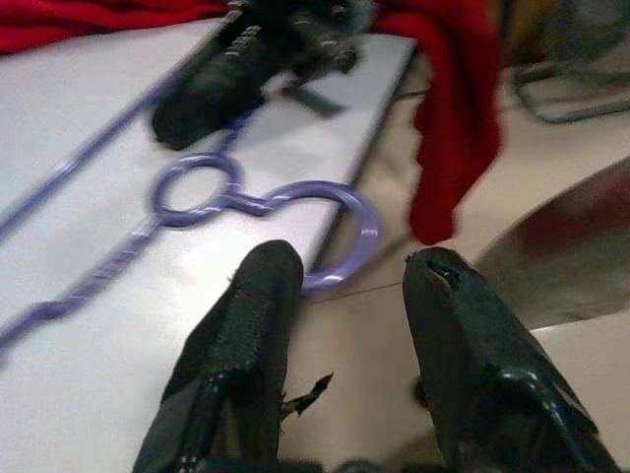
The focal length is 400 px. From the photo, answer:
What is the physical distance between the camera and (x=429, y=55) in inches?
9.51

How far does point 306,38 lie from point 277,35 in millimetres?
18

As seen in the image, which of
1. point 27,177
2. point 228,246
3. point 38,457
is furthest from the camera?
point 27,177

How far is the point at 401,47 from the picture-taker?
231mm

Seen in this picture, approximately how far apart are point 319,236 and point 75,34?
12.18 inches

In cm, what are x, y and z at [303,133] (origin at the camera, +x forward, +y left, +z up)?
(20.1, 0.6, 5.2)

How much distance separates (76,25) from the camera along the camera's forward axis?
322mm

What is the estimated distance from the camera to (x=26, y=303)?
0.537 feet

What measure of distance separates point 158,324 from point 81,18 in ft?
0.966

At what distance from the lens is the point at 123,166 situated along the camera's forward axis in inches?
8.23

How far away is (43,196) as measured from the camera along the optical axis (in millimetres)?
205

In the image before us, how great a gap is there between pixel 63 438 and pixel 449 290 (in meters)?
0.131

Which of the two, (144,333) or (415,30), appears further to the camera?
(415,30)

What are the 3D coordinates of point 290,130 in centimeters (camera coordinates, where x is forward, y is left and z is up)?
(20.4, 1.2, 5.4)

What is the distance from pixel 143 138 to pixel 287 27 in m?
0.099

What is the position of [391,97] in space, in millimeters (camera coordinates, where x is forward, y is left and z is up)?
(209, -40, 73)

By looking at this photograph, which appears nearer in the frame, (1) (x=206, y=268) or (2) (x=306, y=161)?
(1) (x=206, y=268)

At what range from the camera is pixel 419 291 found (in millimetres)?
86

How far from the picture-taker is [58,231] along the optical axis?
18.6 centimetres

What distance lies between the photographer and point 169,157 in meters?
0.207

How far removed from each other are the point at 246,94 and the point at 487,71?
0.523ft

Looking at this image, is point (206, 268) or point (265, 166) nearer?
point (206, 268)

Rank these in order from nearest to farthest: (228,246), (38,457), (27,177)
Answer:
(38,457) < (228,246) < (27,177)
